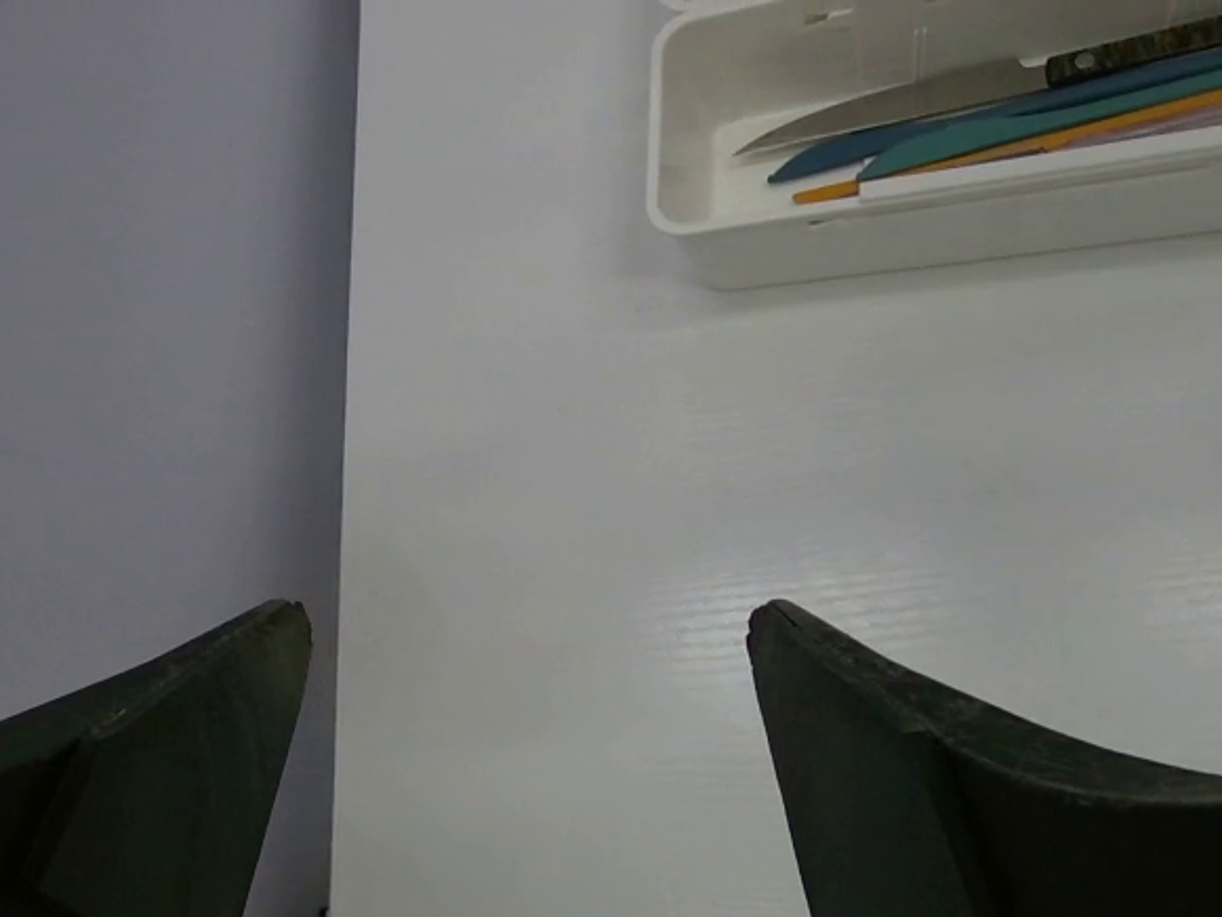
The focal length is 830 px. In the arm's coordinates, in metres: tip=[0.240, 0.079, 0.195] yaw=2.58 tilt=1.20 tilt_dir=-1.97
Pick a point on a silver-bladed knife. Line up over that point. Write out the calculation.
Silver-bladed knife: at (981, 85)
Where the gripper would land: (730, 685)
Error right in the picture ≈ 0.120 m
Error up in the picture ≈ 0.234 m
Picture right, in the arm's axes = (cos(yaw), sin(yaw)) = (cos(2.58), sin(2.58)) = (-0.846, 0.533)
Picture up, in the arm's axes = (-sin(yaw), cos(yaw)) = (-0.533, -0.846)
Move = error right × picture right + error up × picture up = 0.120 × (-0.846, 0.533) + 0.234 × (-0.533, -0.846) = (-0.226, -0.134) m
Goal = tip + move = (0.240, 0.079) + (-0.226, -0.134) = (0.014, -0.055) m
Length of the move = √((-0.226)² + (-0.134)²) = 0.263 m
Lined up before the move (within 0.02 m)? 0.263 ≥ 0.02, so no
